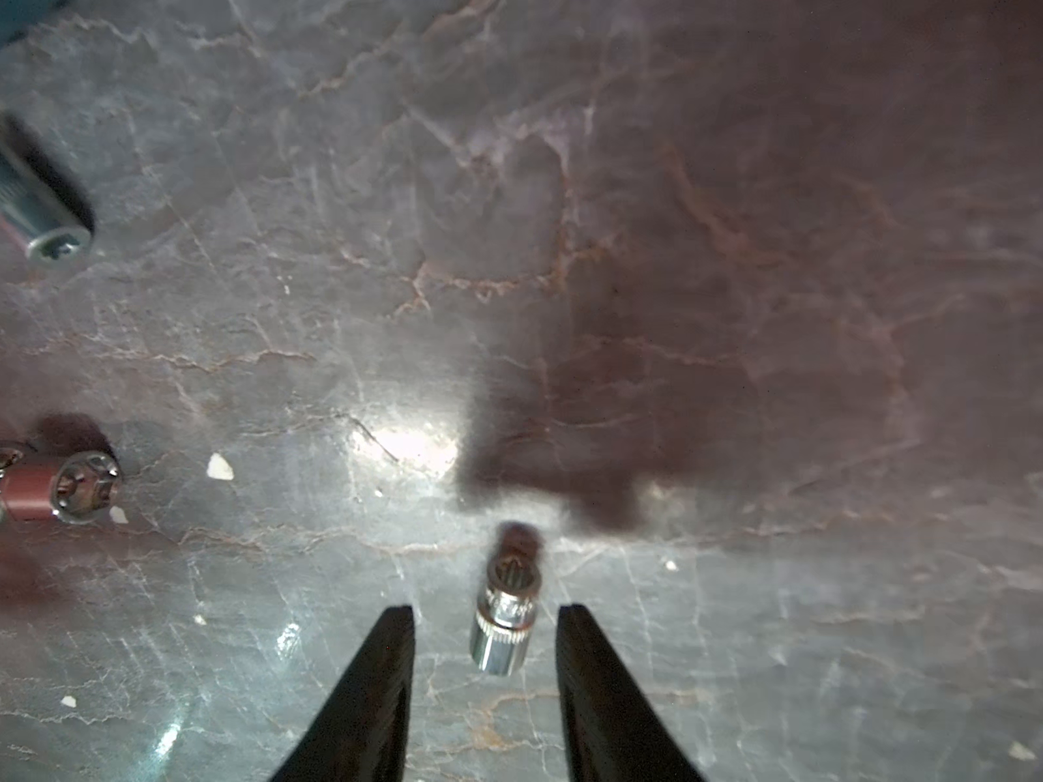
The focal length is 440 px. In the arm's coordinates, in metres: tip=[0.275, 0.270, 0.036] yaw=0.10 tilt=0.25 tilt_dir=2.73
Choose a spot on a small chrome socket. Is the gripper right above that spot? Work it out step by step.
Small chrome socket: pixel (502, 626)
Spot straight below the gripper: (493, 581)
Offset right in the image ~ 0.003 m
Offset up in the image ~ -0.009 m
Image right, in the arm's axes = (cos(yaw), sin(yaw)) = (cos(0.10), sin(0.10)) = (0.995, 0.100)
Image up, in the arm's axes = (-sin(yaw), cos(yaw)) = (-0.100, 0.995)
Move = offset right * image right + offset up * image up = 0.003 * (0.995, 0.100) + (-0.009) * (-0.100, 0.995) = (0.004, -0.009) m
New position = tip + move = (0.275, 0.270) + (0.004, -0.009) = (0.279, 0.261) m
Length of the move = sqrt(0.004**2 + (-0.009)**2) = 0.010 m
Lined up (within 0.02 m)? 0.010 < 0.02, so yes
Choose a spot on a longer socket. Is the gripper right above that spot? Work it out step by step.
Longer socket: pixel (23, 197)
Spot straight below the gripper: (493, 581)
Offset right in the image ~ -0.109 m
Offset up in the image ~ 0.082 m
Image right, in the arm's axes = (cos(yaw), sin(yaw)) = (cos(0.10), sin(0.10)) = (0.995, 0.100)
Image up, in the arm's axes = (-sin(yaw), cos(yaw)) = (-0.100, 0.995)
Move = offset right * image right + offset up * image up = -0.109 * (0.995, 0.100) + 0.082 * (-0.100, 0.995) = (-0.117, 0.071) m
New position = tip + move = (0.275, 0.270) + (-0.117, 0.071) = (0.158, 0.341) m
Length of the move = sqrt((-0.117)**2 + 0.071**2) = 0.137 m
Lined up (within 0.02 m)? 0.137 >= 0.02, so no
